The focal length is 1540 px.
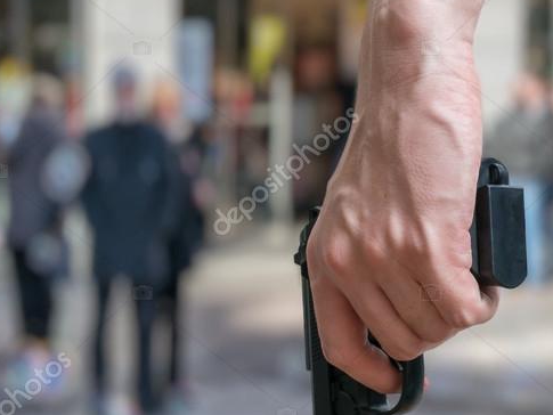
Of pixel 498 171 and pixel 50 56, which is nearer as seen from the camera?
pixel 498 171

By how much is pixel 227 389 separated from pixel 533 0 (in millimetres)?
12344

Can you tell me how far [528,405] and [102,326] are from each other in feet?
8.27

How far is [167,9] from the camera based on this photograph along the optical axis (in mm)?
16288

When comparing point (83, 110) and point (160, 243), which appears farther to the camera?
point (83, 110)

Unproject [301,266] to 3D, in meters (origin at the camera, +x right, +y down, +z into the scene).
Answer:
(0.03, 0.06, 1.56)

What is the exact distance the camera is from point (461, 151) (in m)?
1.32

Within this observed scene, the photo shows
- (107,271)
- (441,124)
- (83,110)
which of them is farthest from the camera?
(83,110)

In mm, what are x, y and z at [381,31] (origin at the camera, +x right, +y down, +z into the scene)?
(95, -159, 1395)

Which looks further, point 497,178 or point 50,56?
point 50,56

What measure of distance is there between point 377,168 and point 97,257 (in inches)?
303

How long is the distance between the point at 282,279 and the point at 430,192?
46.5 feet

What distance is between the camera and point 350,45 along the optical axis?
63.5ft

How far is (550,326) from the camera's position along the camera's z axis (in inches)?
470

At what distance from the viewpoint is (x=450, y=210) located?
1.31 meters

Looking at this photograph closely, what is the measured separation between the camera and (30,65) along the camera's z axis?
15692mm

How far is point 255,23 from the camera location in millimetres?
18760

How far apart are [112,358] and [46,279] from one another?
679 mm

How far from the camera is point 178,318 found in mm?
9421

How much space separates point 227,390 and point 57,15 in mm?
7146

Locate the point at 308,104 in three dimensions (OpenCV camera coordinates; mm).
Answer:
(403, -1306, 19501)

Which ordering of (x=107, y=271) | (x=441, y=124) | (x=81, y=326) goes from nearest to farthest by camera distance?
(x=441, y=124) → (x=107, y=271) → (x=81, y=326)

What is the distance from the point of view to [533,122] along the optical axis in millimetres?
14714
